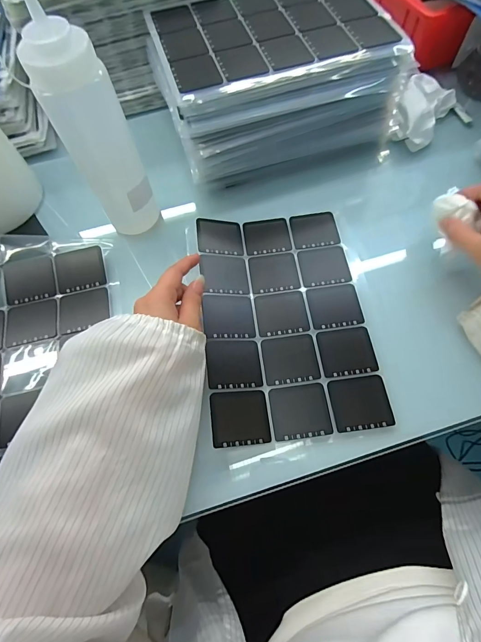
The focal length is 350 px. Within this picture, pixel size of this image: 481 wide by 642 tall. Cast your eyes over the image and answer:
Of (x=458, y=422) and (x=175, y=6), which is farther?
(x=175, y=6)

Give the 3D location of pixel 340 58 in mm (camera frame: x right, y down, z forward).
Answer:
(108, -284, 363)

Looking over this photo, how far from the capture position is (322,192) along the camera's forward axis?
51.3 cm

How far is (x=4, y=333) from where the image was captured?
1.268 feet

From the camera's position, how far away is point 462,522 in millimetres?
341

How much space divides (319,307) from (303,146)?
0.234m

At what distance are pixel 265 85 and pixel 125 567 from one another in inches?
18.27

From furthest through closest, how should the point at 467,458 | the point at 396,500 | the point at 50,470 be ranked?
the point at 467,458 > the point at 396,500 > the point at 50,470

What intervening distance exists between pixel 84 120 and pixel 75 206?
1.007 ft

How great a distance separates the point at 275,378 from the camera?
0.350 metres

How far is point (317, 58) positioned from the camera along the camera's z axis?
14.59 inches

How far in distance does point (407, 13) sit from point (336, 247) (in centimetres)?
39.6

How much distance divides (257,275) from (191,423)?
0.182 m

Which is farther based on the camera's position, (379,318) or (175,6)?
(175,6)

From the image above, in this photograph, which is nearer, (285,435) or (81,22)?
(285,435)

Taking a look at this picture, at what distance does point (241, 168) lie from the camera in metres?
0.439

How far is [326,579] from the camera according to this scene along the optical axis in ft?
1.243

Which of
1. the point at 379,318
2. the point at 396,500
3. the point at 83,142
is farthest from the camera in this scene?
the point at 396,500

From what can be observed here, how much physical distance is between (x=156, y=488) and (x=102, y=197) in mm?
301

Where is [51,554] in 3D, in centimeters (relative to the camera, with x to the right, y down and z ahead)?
(-13.2, 16.3, 24.9)

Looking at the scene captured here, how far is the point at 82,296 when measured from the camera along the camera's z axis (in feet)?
1.317

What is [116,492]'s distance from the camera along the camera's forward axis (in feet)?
0.879

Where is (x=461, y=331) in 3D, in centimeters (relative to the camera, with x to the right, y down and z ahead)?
(23.1, 1.1, 35.7)
